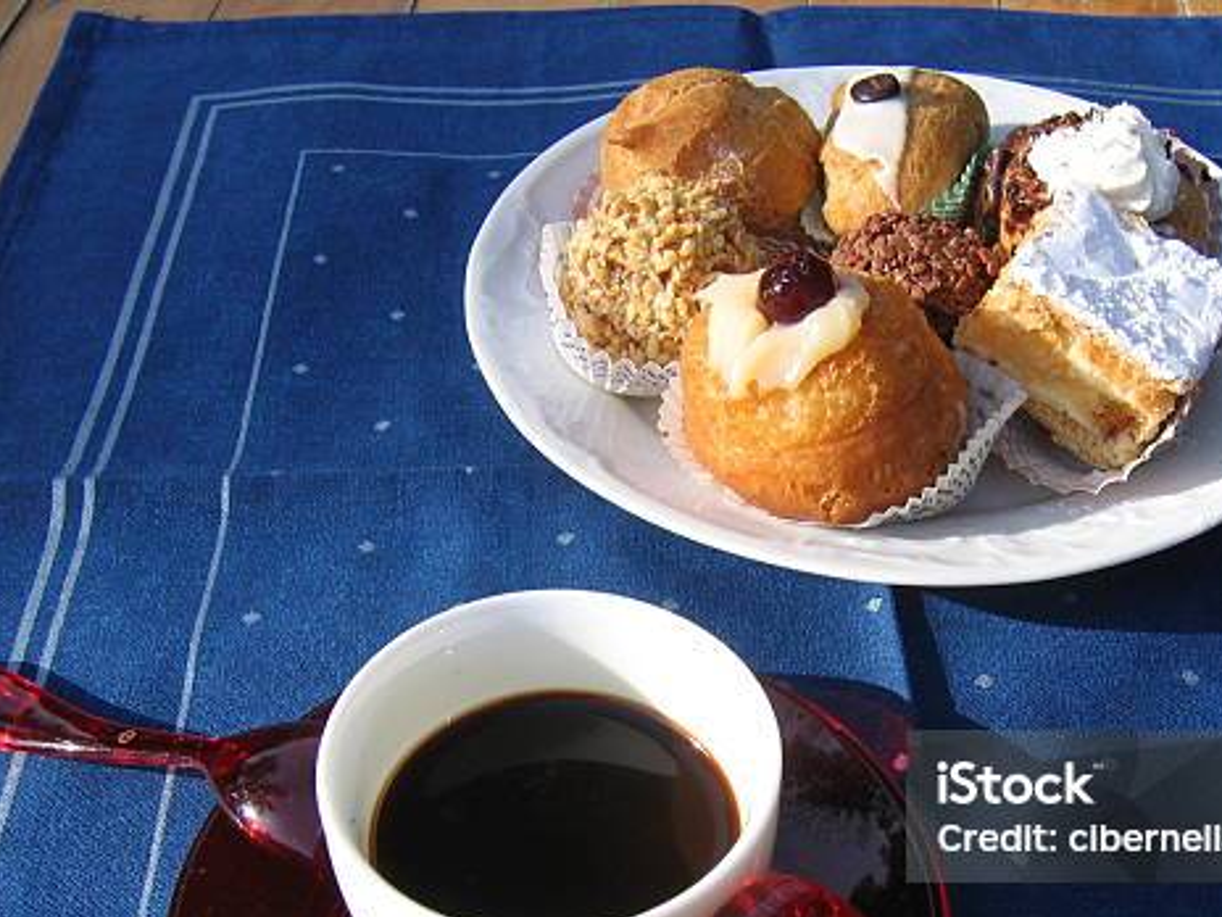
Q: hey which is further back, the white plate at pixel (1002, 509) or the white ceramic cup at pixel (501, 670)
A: white plate
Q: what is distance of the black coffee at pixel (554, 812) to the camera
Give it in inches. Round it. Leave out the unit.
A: 14
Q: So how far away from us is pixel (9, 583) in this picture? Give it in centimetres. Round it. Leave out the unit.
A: 45
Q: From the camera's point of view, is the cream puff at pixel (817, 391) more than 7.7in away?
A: Yep.
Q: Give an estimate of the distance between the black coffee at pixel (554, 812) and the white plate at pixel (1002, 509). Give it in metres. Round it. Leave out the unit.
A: 0.16
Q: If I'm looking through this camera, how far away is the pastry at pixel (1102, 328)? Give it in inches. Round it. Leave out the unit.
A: 19
